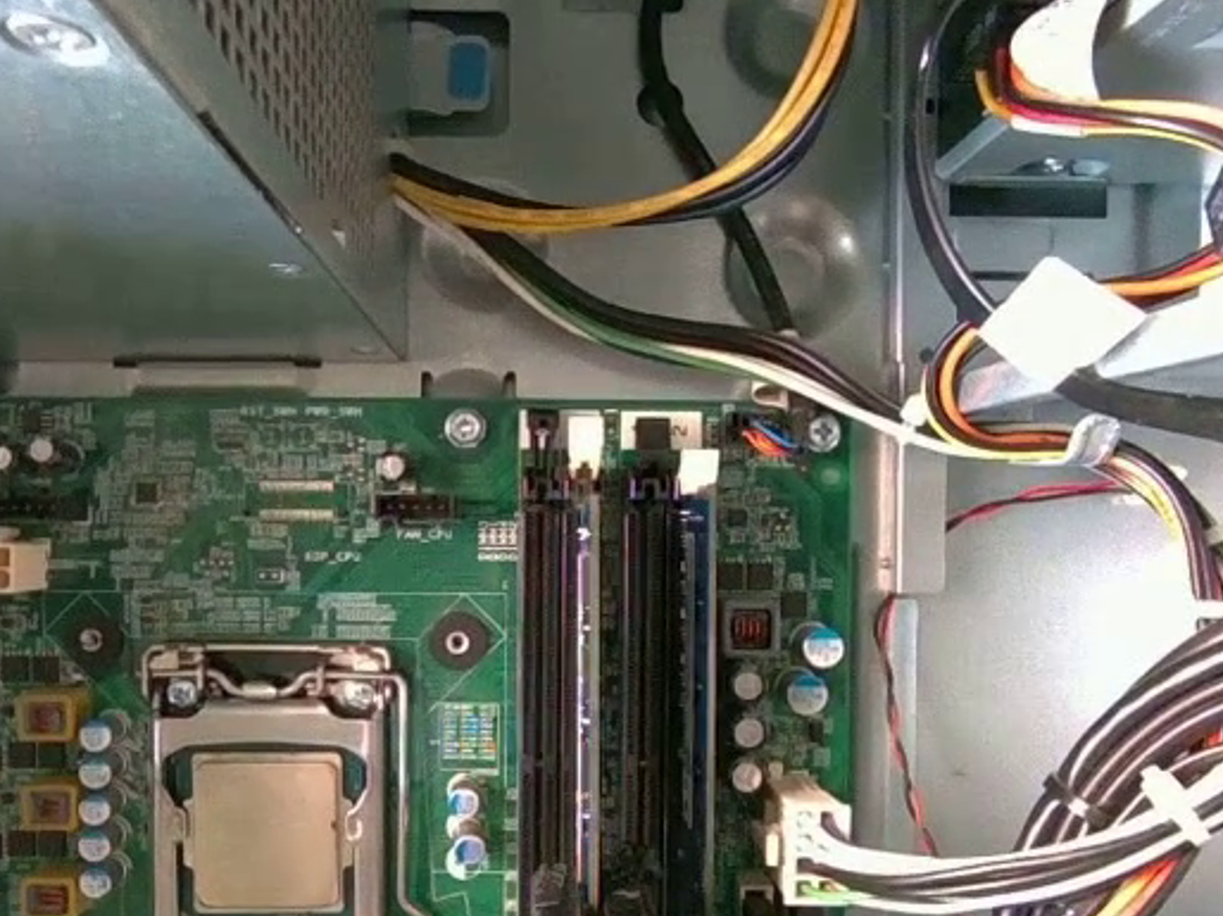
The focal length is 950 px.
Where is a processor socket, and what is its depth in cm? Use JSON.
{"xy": [270, 822], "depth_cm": 18.8}
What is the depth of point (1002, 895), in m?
0.146
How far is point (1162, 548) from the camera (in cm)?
20.8
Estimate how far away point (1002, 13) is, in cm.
14.5
